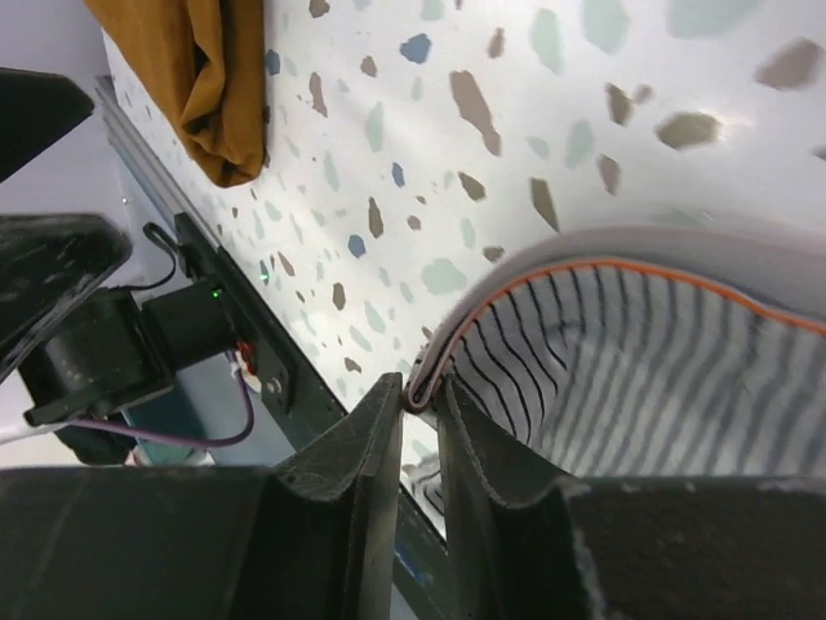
The striped fabric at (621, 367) is positioned to the gripper's right.
Measured along the approach axis, the fingertips are short of the striped fabric by 0.8 cm.
